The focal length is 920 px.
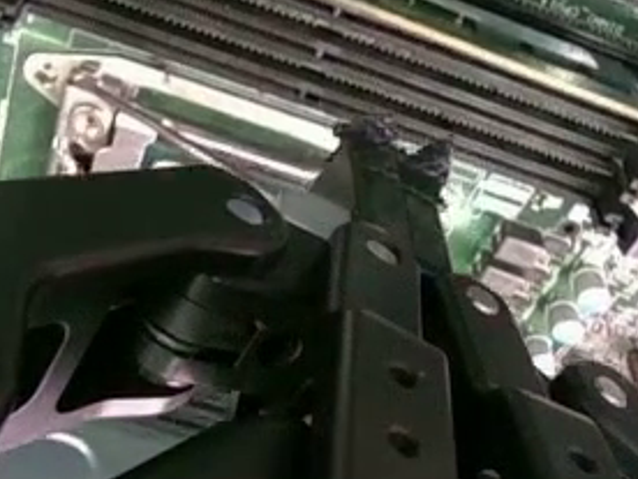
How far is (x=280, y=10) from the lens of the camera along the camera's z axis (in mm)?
187

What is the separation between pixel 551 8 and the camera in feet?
0.605

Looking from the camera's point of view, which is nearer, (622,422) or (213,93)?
(622,422)

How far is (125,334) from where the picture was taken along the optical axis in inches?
4.27

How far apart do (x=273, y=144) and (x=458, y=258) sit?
0.055m

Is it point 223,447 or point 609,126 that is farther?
point 609,126

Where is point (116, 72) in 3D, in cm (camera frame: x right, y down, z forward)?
(-4.4, -3.6, 19.8)

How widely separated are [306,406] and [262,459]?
12mm

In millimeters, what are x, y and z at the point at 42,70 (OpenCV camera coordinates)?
(-60, -37, 198)

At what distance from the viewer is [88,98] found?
198 millimetres

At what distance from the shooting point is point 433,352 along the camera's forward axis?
3.85 inches

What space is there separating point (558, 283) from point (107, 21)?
4.93 inches

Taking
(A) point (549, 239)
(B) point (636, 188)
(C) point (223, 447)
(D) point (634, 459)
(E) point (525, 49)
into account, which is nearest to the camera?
(C) point (223, 447)

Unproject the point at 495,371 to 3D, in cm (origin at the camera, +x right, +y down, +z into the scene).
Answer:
(2.1, 1.6, 10.9)

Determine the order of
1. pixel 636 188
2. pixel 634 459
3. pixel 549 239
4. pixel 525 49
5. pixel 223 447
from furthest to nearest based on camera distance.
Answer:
1. pixel 549 239
2. pixel 636 188
3. pixel 525 49
4. pixel 634 459
5. pixel 223 447

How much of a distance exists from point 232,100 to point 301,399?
0.383 feet

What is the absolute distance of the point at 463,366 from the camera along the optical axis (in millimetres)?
110

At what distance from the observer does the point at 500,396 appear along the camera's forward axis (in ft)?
0.328

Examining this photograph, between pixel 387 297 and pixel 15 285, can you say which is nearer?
pixel 15 285

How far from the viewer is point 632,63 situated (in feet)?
0.601

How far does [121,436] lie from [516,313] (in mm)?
126

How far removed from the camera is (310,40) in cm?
18.7

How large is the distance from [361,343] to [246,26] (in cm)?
10.9
